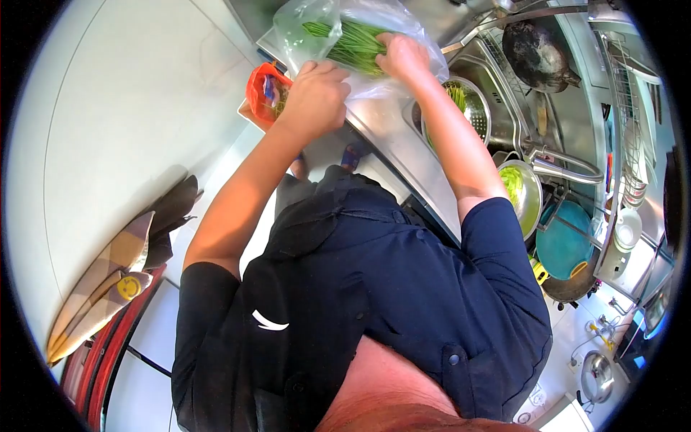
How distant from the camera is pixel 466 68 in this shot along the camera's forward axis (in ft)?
1.93

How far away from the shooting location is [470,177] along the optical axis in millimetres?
297

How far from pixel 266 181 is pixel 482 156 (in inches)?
12.83

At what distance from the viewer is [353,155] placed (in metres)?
1.28

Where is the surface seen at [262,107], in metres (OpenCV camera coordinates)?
(-0.244, -0.285, 0.591)

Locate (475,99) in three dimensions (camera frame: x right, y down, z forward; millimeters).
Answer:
(502, -394, 664)

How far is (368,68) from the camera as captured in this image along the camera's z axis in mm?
419

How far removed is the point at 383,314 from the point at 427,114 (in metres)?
0.31

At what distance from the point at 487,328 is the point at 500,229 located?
149 millimetres

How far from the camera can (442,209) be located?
0.63m

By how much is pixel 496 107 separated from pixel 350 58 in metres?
0.63

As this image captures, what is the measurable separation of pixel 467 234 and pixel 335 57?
428 mm

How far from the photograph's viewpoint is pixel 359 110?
510 mm

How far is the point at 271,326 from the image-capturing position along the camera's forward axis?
0.579 feet

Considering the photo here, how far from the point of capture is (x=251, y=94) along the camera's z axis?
0.52 metres

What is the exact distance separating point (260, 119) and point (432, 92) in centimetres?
47.9

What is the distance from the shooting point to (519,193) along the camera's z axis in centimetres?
74.4

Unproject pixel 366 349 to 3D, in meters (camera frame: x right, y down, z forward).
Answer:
(0.020, 0.130, 0.163)
